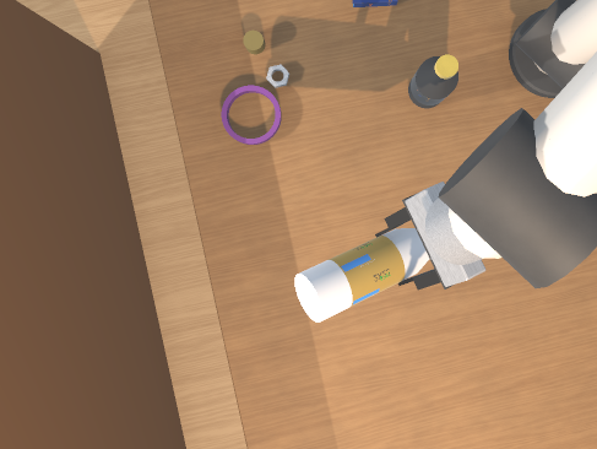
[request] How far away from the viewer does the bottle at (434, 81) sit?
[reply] 1.07 m
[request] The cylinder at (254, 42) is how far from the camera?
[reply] 1.22 m
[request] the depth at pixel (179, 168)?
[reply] 2.01 m
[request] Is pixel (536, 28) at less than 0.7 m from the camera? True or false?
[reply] false
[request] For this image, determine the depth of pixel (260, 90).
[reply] 1.23 m
